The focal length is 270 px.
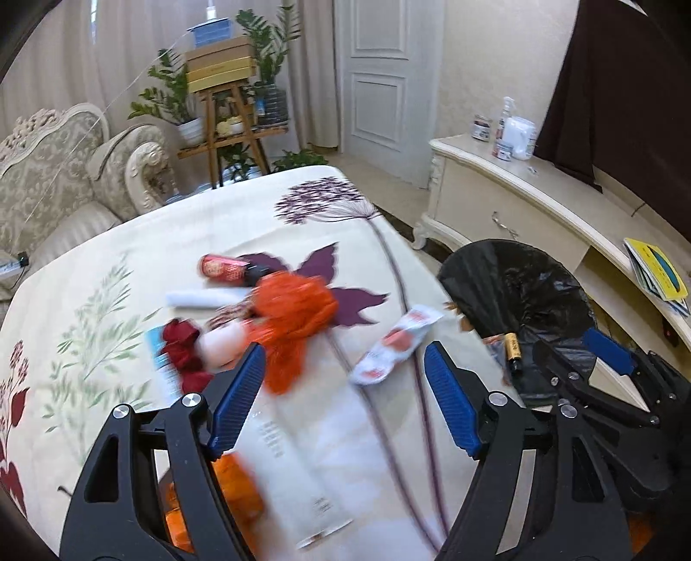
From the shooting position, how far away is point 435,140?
85.7cm

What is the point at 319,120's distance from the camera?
185.0 cm

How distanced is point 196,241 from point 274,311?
185 millimetres

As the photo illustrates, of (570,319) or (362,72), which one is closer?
(570,319)

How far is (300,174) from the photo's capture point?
381mm

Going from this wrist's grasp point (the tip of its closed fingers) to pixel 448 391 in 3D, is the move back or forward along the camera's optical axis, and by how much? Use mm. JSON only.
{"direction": "back", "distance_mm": 45}

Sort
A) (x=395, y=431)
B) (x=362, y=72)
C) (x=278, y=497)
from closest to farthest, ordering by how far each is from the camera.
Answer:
(x=278, y=497)
(x=395, y=431)
(x=362, y=72)

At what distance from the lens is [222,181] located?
1.214 meters

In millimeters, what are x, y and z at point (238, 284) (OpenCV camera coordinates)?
(-95, 5, 220)

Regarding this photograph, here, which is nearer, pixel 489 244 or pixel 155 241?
pixel 155 241

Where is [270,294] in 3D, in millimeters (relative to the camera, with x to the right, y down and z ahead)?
(-49, 10, 167)

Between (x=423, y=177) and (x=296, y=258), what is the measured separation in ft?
5.213

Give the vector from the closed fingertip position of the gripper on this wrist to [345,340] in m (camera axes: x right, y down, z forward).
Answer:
(0.000, 0.009, 0.059)

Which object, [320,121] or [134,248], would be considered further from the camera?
[320,121]

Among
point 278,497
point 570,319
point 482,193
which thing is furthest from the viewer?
point 482,193

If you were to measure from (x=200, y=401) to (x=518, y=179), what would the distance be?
889 millimetres

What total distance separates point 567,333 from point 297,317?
0.416 meters

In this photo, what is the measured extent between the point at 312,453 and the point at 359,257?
0.558 ft

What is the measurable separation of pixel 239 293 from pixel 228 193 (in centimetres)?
20.9

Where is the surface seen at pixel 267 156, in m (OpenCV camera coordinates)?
(-0.493, -0.766, 1.485)

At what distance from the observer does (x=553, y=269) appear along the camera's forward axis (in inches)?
13.50

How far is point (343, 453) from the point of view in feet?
0.444

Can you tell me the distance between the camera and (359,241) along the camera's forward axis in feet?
0.858

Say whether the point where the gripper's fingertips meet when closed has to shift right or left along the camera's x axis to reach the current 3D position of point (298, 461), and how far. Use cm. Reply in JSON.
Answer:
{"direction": "left", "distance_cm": 2.8}

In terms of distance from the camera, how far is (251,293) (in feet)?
0.673

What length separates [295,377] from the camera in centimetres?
17.0

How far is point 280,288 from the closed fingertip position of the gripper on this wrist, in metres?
0.065
